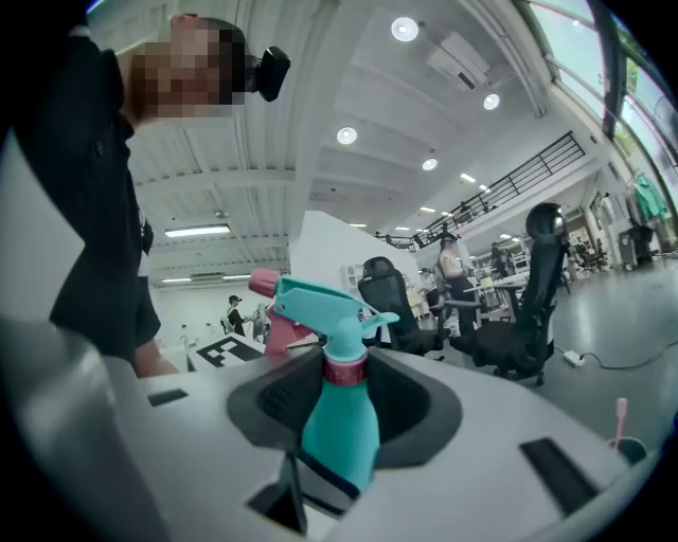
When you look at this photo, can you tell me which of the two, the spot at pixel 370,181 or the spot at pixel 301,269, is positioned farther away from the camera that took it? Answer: That's the spot at pixel 370,181.
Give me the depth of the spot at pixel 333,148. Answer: Estimated at 4.01 m.
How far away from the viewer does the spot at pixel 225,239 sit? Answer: It's about 3.14 m away.
